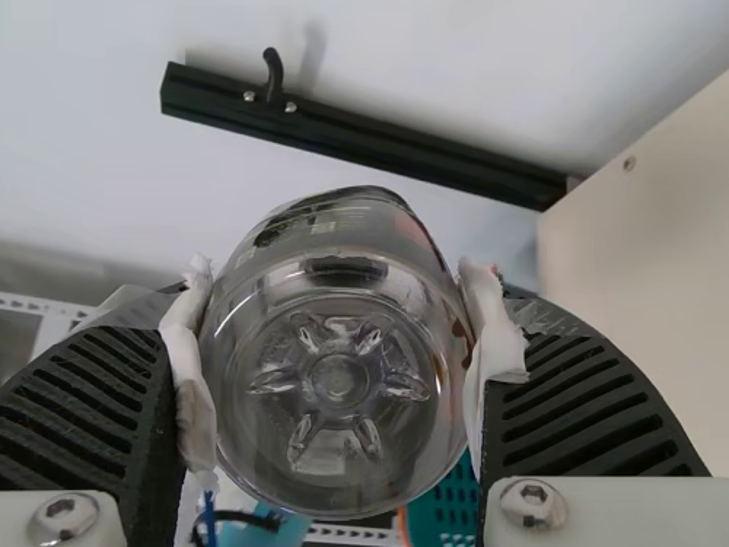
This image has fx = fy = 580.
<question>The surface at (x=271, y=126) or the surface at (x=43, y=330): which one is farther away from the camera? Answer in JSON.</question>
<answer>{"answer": "surface at (x=43, y=330)"}</answer>
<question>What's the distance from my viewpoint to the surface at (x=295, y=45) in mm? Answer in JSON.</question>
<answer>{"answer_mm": 566}</answer>
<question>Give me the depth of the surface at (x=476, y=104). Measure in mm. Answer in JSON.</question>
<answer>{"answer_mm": 601}</answer>
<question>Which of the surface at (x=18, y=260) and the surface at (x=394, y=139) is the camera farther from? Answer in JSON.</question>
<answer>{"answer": "surface at (x=18, y=260)"}</answer>
